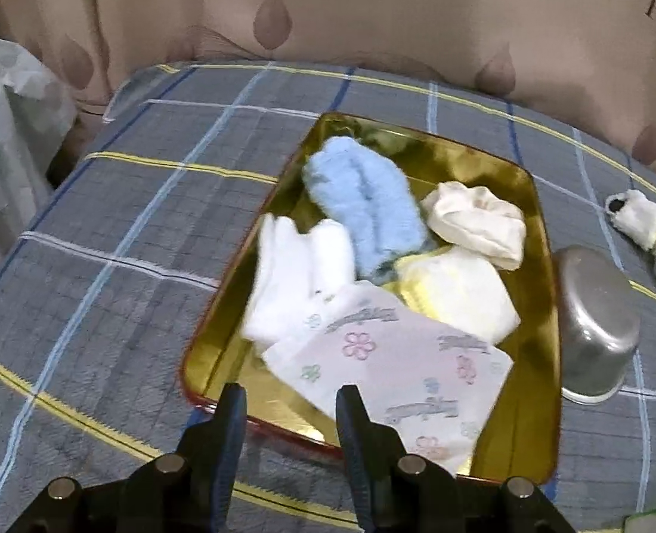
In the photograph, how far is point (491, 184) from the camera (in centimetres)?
28.1

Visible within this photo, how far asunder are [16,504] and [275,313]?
19.5cm

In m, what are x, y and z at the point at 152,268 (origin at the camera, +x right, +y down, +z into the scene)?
(-0.117, 0.000, 0.226)

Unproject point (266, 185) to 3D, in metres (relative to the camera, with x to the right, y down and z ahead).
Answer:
(-0.048, -0.065, 0.286)

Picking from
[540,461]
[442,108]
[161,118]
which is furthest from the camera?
[442,108]

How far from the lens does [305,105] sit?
36.6 centimetres

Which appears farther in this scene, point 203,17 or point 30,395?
point 203,17

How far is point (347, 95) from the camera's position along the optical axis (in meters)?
0.39

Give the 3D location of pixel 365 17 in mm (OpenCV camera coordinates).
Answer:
(54, -305, 373)

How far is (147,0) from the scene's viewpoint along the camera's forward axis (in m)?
0.34

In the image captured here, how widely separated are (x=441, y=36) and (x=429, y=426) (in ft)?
1.40

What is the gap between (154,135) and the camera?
322mm

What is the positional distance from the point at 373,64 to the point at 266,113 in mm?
178

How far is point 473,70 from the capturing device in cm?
39.0

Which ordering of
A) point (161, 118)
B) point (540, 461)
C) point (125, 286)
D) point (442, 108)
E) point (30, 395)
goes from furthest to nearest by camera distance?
point (442, 108) → point (161, 118) → point (125, 286) → point (30, 395) → point (540, 461)

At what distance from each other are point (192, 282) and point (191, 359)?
3.37 inches

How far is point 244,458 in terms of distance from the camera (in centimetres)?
16.3

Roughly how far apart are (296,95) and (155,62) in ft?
0.78

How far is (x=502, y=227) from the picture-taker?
0.699 ft

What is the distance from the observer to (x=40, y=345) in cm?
18.0

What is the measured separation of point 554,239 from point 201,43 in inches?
19.90

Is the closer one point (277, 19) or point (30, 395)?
point (30, 395)

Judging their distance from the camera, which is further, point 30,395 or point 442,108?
point 442,108
